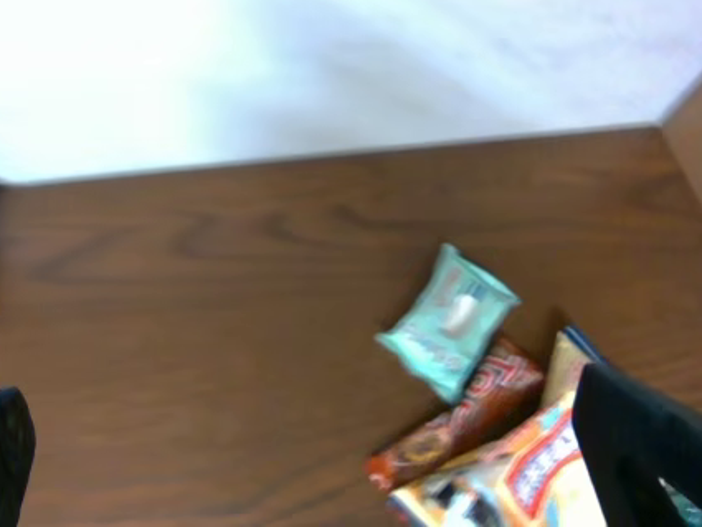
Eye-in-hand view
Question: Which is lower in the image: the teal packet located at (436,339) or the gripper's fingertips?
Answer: In the image, the gripper's fingertips appear lower than the teal packet located at (436,339).

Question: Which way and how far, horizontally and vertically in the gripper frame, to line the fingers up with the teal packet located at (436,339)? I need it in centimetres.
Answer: You'd move 13 cm right and 22 cm down.

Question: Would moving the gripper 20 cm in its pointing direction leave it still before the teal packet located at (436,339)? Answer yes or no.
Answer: yes

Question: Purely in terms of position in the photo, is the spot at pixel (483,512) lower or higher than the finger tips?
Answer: The spot at pixel (483,512) is lower in the photo.

